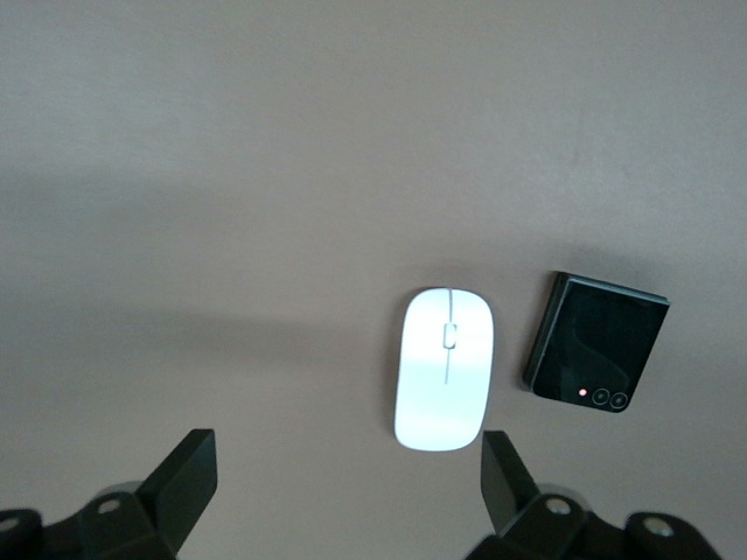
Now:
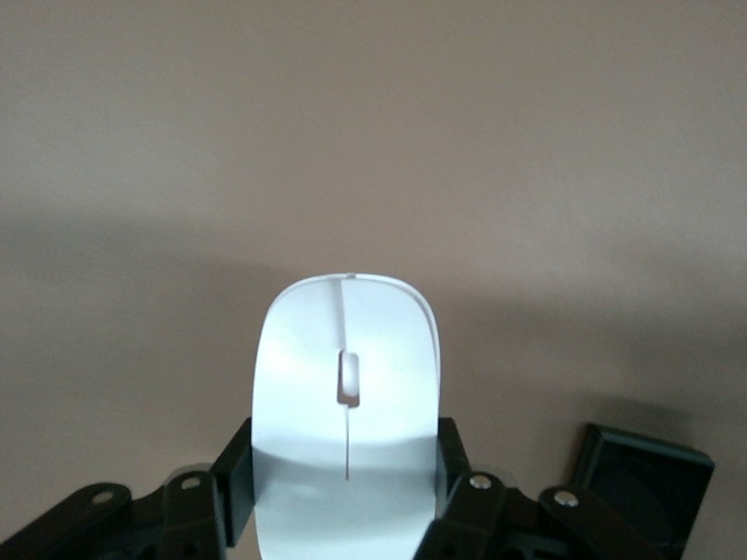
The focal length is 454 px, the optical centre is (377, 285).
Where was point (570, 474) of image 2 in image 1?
[541, 318]
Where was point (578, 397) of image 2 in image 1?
[549, 248]
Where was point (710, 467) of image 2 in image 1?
[666, 305]
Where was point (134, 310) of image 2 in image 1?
[138, 176]
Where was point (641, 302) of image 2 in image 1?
[608, 157]
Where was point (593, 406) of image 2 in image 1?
[562, 256]
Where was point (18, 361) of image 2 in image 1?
[35, 226]
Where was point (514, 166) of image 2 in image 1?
[488, 24]
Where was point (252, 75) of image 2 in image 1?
out of view
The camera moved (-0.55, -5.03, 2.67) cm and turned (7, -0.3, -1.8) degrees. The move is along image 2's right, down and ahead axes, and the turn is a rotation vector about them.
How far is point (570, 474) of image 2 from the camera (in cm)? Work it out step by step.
Same point in image 1: (541, 318)
Lens distortion: small
With the camera's turn undone = (541, 318) rotated by (-7, 0.3, 1.8) degrees = (545, 380)
Shift in y = 380 - 474 = -94 px
Pixels from centre = 380 - 285 = 95 px
Depth = (focal length × move down - pixels from centre × move ahead) / shift = (454 × (-5.03) - 95 × 2.67) / (-94) = (-2283.62 - 253.65) / (-94) = -2537.27 / (-94) = 27.0 cm
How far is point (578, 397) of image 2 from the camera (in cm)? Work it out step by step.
Same point in image 1: (549, 248)
Lens distortion: small
With the camera's turn undone = (549, 248) rotated by (-7, 0.3, 1.8) degrees = (552, 309)
Shift in y = 309 - 397 = -88 px
Pixels from centre = 309 - 285 = 24 px
Depth = (focal length × move down - pixels from centre × move ahead) / shift = (454 × (-5.03) - 24 × 2.67) / (-88) = (-2283.62 - 64.08) / (-88) = -2347.7 / (-88) = 26.7 cm
